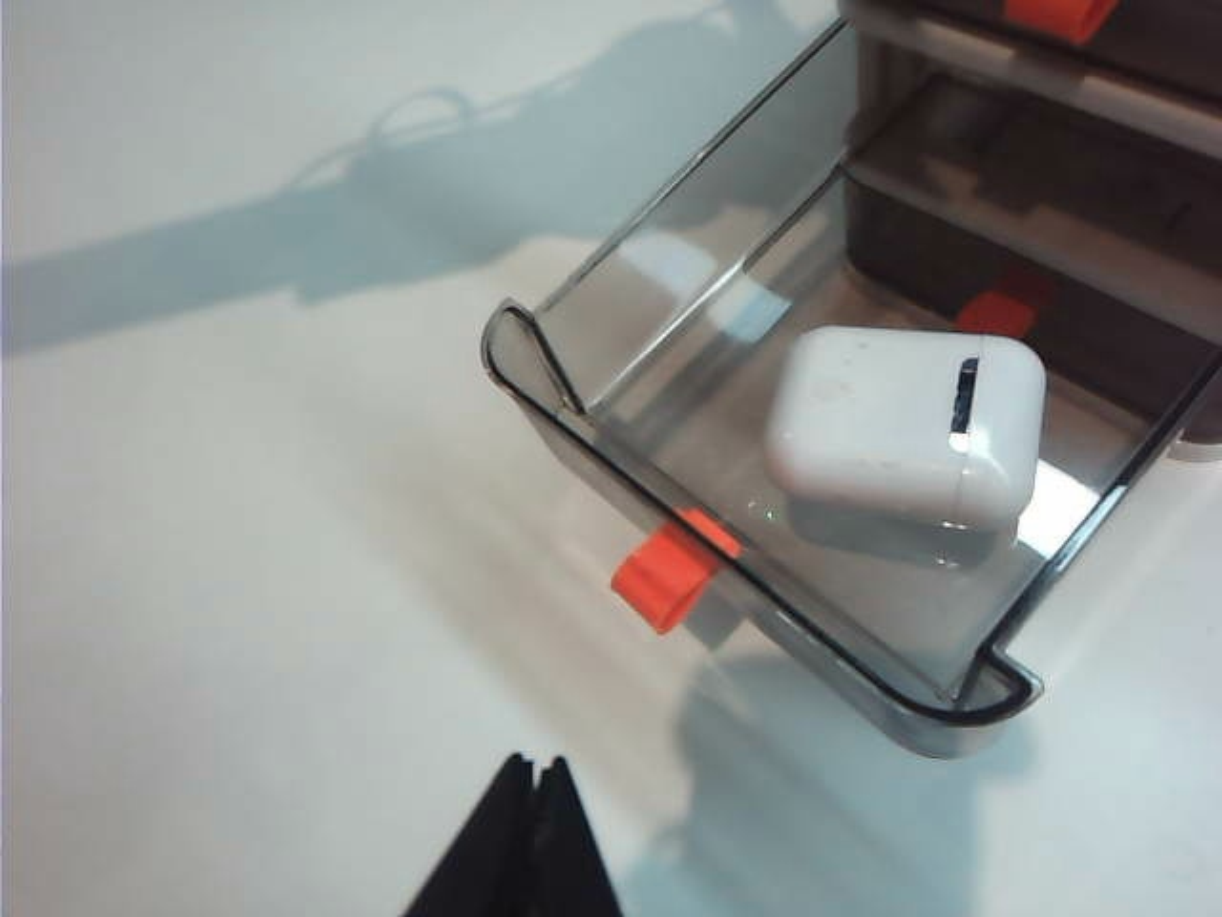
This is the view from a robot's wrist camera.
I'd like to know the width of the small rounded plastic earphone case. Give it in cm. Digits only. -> 5.5
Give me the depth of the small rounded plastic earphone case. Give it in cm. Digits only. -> 17.8
